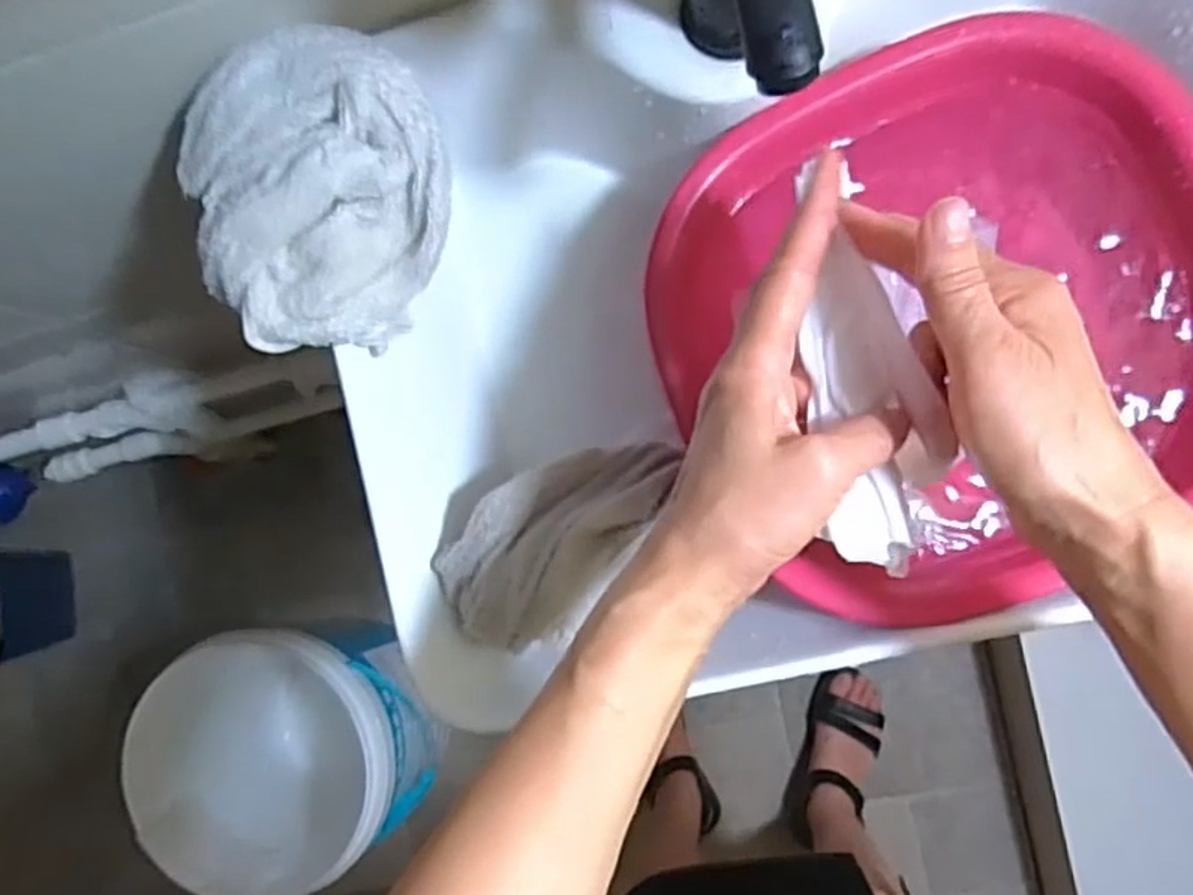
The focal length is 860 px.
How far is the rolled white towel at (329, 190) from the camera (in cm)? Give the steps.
Edge pixels: (313, 24), (313, 348)
True size ≈ 16.6 cm
Size in pixels = 348 − 24 = 324 px
Depth = focal length × true size ÷ size in pixels = 860 × 16.6 ÷ 324 = 44.1 cm
